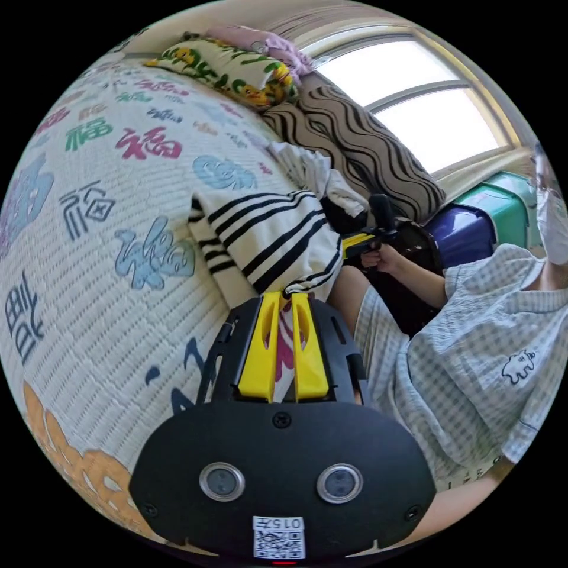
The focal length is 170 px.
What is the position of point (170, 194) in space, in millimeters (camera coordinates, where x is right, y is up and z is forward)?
(-171, 142, 186)

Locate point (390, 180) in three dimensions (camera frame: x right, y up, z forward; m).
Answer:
(0.657, 0.694, 0.787)

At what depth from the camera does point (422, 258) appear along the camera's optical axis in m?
0.637

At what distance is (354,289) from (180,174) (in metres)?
0.530

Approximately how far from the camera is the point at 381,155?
0.726 meters

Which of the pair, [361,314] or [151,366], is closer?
[151,366]

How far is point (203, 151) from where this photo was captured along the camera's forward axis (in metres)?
0.259

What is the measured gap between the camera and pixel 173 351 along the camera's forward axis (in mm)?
144

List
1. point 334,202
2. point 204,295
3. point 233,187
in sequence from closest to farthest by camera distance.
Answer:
point 204,295 → point 233,187 → point 334,202

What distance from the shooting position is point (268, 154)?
1.656 feet

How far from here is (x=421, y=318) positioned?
736 mm

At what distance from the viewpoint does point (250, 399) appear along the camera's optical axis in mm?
61

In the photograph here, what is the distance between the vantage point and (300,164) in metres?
0.540

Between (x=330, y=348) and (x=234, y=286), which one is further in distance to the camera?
(x=234, y=286)

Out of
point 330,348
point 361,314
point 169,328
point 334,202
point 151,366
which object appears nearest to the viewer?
point 330,348

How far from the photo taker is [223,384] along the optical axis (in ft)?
0.203

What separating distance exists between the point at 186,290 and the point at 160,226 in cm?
9.1

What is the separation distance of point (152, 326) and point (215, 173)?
0.303m

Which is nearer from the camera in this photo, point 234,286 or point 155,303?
point 155,303

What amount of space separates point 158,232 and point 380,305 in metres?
0.550

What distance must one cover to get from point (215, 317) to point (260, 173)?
417 millimetres

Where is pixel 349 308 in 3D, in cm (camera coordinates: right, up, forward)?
(19.2, -5.4, 47.6)

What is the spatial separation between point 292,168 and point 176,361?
0.707 metres
